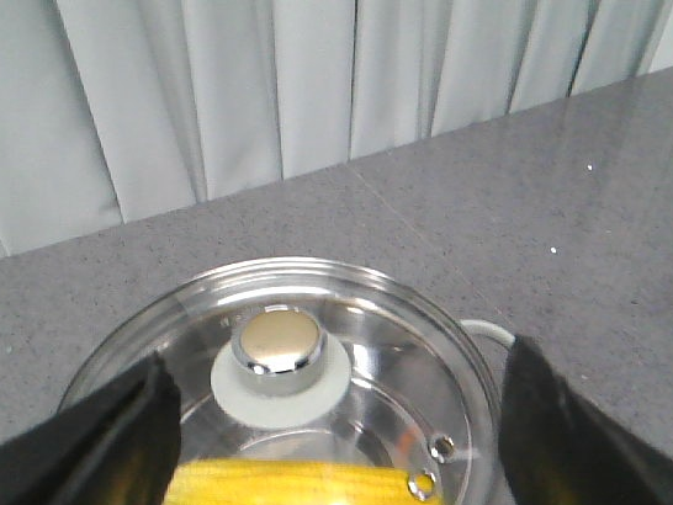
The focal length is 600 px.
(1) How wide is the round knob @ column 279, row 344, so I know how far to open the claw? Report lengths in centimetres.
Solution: roughly 4.2 cm
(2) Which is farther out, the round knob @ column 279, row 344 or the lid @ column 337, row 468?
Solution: The lid is the more distant one.
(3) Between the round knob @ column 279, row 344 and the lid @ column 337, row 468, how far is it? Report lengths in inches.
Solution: ~4.0 in
